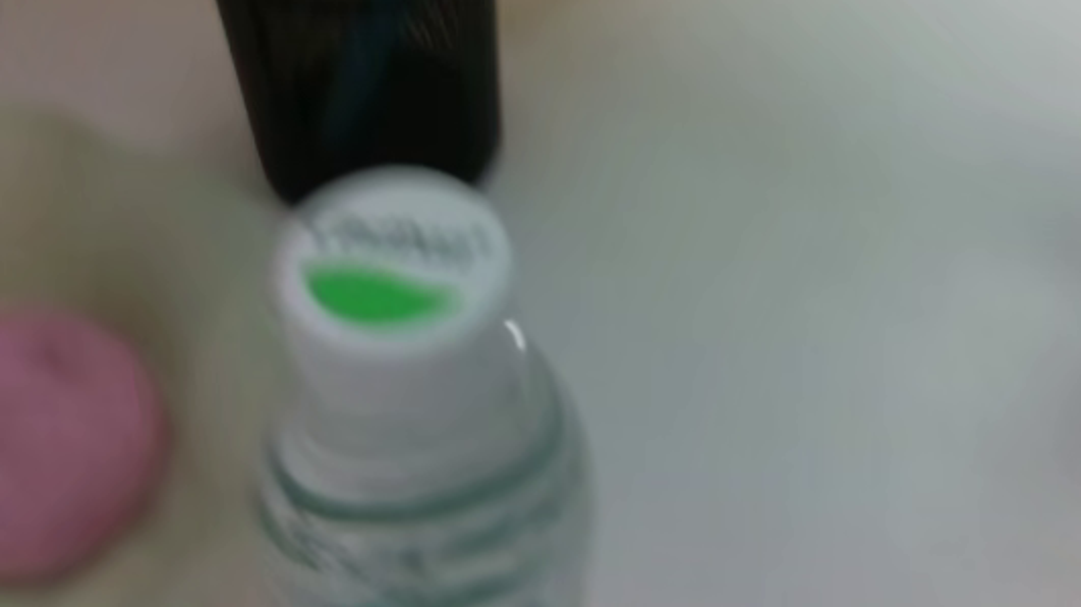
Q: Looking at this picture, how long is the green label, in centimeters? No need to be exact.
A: 2 cm
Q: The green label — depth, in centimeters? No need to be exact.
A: 16 cm
